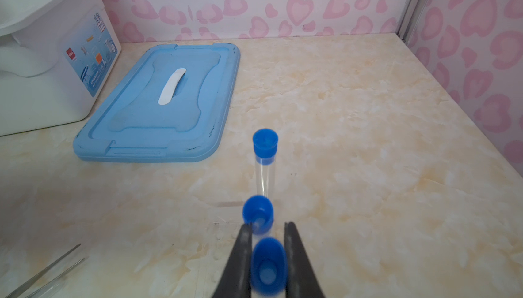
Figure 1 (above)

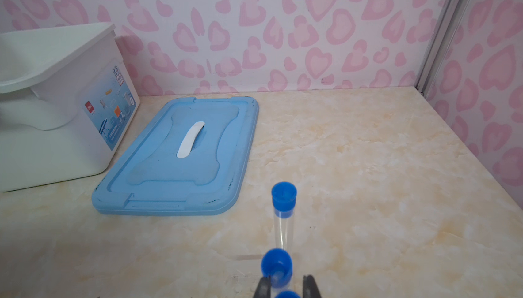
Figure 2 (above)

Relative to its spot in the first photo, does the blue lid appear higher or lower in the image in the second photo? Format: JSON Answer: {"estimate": "lower"}
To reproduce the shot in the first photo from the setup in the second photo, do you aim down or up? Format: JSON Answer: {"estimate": "down"}
